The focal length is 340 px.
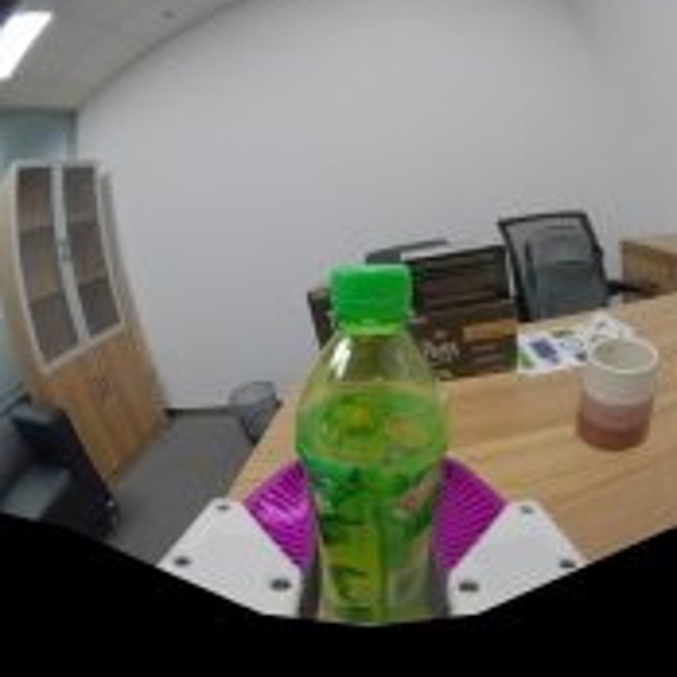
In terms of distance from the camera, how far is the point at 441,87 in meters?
1.250

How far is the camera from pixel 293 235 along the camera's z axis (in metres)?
1.662

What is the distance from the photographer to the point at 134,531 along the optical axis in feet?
3.938

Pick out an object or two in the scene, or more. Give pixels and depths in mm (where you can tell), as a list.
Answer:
- wooden bench [675,437]
- green bottle [371,449]: 94 mm

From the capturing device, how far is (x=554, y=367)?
1.223 ft

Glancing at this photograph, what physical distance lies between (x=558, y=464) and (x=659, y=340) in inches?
12.04

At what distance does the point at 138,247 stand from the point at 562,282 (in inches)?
90.63

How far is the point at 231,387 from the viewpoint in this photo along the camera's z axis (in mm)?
2073

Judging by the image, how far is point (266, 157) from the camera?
1541mm

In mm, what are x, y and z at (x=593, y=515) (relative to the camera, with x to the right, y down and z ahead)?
(179, 135, 166)

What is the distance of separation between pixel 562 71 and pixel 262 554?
2094 millimetres

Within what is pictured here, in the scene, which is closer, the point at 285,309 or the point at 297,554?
the point at 297,554

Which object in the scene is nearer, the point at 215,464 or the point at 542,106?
the point at 542,106

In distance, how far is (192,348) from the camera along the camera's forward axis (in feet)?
6.672

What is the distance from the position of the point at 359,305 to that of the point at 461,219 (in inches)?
62.61

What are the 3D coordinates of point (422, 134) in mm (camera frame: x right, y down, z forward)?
(378, -965, 1364)

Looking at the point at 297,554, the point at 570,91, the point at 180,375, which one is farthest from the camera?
the point at 180,375

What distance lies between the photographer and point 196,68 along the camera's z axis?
139.6cm
